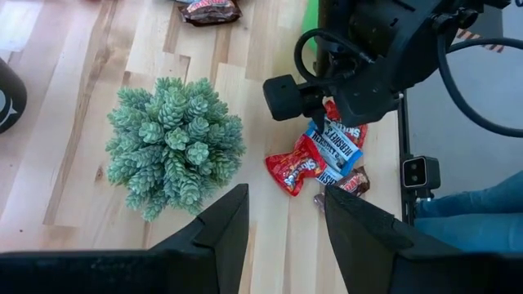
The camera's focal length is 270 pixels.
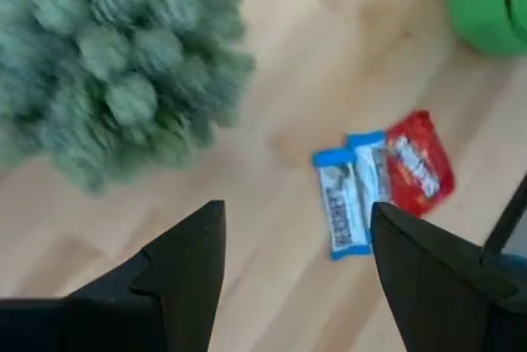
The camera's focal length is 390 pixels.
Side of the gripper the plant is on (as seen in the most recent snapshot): left
